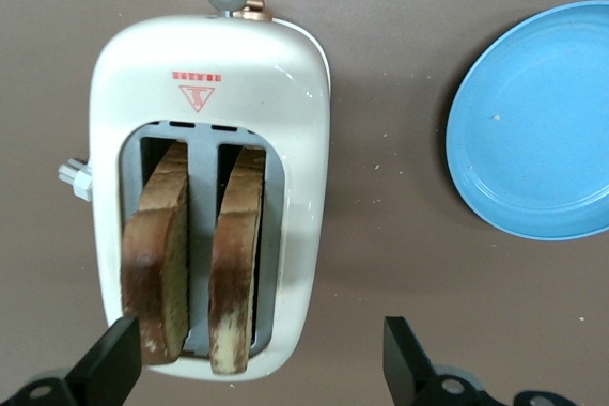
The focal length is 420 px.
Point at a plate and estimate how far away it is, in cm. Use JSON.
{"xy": [537, 121], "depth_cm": 34.9}
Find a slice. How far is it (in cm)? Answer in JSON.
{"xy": [236, 234], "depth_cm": 18.9}
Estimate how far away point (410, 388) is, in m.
0.11
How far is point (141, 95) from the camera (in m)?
0.20
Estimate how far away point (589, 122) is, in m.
0.35
